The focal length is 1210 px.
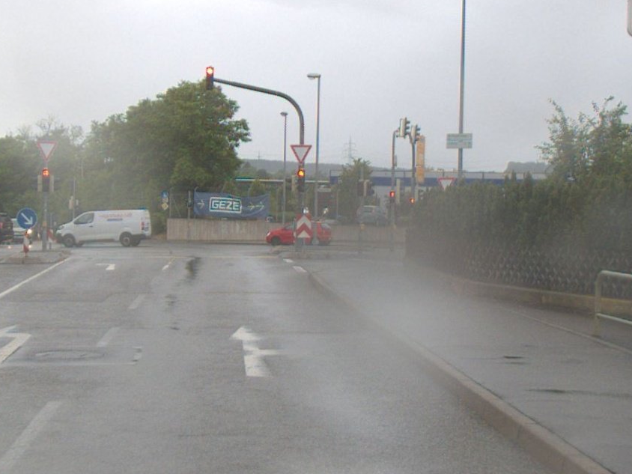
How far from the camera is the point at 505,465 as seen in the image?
24.5 feet

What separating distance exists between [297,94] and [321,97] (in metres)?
3.72

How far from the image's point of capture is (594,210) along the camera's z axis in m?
17.3

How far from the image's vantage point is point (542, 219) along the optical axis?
61.2ft

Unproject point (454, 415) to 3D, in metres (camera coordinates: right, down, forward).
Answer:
(1.03, 1.27, 9.11)

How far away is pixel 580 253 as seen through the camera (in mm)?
17472

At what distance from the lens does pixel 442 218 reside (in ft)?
74.8

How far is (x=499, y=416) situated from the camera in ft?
29.2

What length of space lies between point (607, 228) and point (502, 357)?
6.30 m

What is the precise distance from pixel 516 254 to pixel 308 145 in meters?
26.5

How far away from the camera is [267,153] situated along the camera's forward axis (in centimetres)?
4179

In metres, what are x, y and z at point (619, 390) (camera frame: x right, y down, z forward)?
(2.35, 1.13, 9.56)

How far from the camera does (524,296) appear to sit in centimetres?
1833

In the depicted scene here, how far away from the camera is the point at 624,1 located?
917cm

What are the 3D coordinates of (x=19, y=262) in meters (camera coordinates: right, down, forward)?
(-8.53, 0.69, 34.38)

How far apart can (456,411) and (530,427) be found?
3.85 feet
